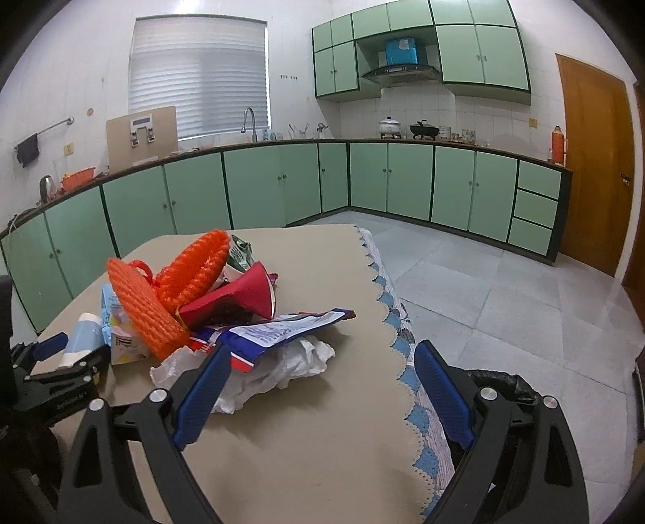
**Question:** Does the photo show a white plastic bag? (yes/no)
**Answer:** Yes.

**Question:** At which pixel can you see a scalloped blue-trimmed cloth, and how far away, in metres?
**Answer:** <387, 306>, 0.260 m

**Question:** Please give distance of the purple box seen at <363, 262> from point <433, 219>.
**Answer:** I can't find the purple box in this picture.

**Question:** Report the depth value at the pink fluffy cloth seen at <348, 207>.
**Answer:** I can't find the pink fluffy cloth in this picture.

